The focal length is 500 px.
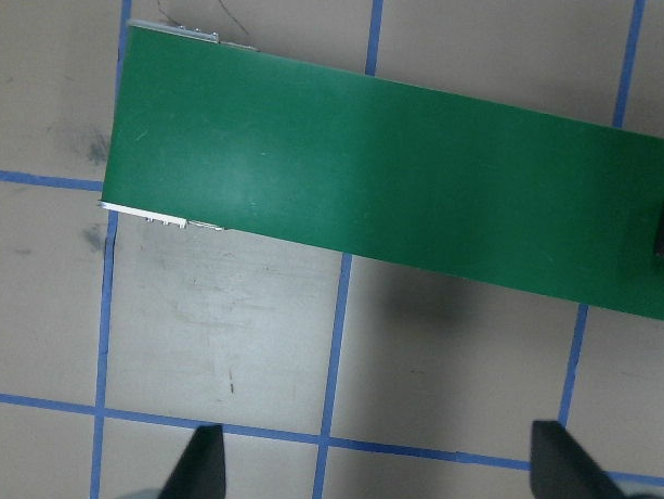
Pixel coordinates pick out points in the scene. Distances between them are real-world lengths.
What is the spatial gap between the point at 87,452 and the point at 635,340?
23.19 inches

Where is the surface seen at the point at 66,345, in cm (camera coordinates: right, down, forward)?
(-28.0, 10.1, 53.0)

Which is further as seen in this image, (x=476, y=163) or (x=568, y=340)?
(x=568, y=340)

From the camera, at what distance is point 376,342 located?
0.516 metres

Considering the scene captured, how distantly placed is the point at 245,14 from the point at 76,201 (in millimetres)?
252

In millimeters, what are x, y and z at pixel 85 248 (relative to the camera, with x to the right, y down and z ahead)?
(-254, -1, 518)

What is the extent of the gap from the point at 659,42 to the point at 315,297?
414 mm

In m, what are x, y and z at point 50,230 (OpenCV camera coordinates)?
(-0.290, -0.019, 0.517)

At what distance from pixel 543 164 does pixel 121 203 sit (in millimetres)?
364

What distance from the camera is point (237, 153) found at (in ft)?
1.411

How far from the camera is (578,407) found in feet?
1.695

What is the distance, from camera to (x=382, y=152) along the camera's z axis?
42.6cm

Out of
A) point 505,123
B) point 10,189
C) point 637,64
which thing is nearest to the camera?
point 505,123

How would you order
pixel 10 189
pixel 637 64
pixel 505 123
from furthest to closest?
pixel 10 189 → pixel 637 64 → pixel 505 123

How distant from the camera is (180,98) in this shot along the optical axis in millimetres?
427

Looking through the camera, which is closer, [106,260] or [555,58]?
[555,58]

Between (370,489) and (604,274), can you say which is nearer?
(604,274)

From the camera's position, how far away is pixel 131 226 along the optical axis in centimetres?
51.3

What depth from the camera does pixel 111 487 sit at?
0.545m

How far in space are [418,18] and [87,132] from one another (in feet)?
1.135

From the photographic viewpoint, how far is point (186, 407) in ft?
1.745

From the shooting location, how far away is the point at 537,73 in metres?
0.482

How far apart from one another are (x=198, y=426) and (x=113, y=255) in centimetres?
20.1
